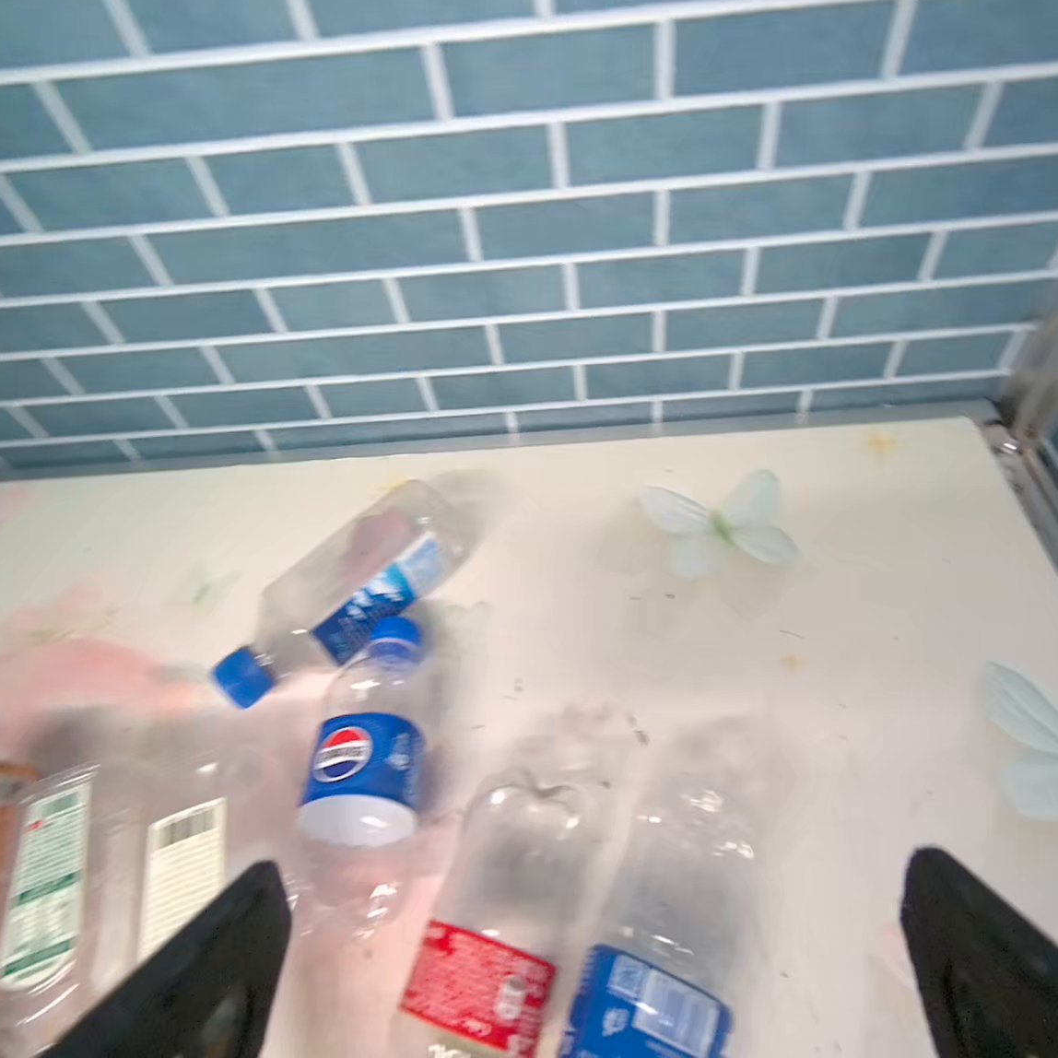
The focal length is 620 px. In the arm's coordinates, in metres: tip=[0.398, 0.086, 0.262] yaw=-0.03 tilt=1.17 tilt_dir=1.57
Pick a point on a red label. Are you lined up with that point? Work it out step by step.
Red label: pixel (477, 986)
Where the gripper would land if it went straight down: (623, 1010)
Error right in the picture ≈ -0.057 m
Error up in the picture ≈ 0.008 m
Picture right, in the arm's axes = (cos(yaw), sin(yaw)) = (cos(-0.03), sin(-0.03)) = (1.000, -0.030)
Picture up, in the arm's axes = (-sin(yaw), cos(yaw)) = (0.030, 1.000)
Move = error right · picture right + error up · picture up = -0.057 · (1.000, -0.030) + 0.008 · (0.030, 1.000) = (-0.057, 0.010) m
Goal = tip + move = (0.398, 0.086) + (-0.057, 0.010) = (0.341, 0.096) m
Length of the move = √((-0.057)² + 0.010²) = 0.058 m
Lined up (within 0.02 m)? 0.058 ≥ 0.02, so no
